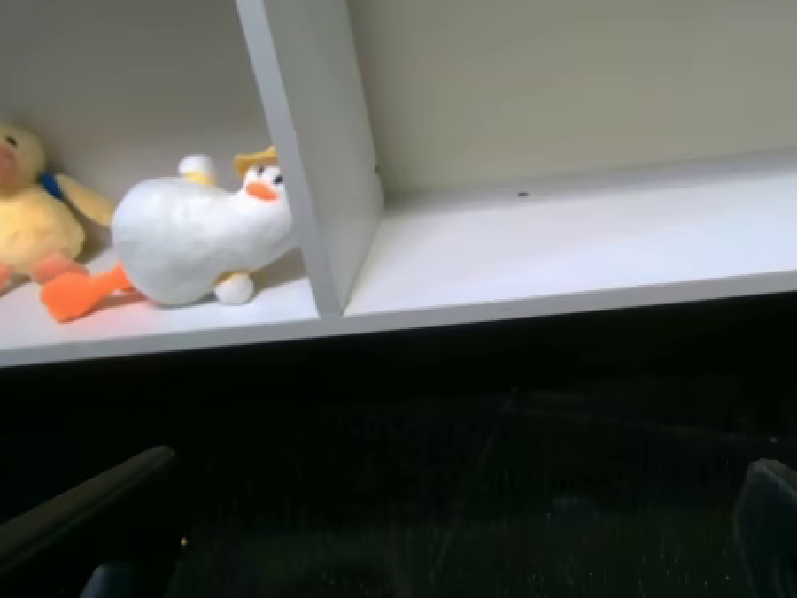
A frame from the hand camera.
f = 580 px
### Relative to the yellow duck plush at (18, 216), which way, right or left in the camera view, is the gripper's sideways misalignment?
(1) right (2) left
(1) right

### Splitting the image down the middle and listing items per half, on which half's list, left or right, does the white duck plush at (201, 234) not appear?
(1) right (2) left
(1) right

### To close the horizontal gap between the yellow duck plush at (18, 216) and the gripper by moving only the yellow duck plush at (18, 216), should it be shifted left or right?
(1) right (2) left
(1) right

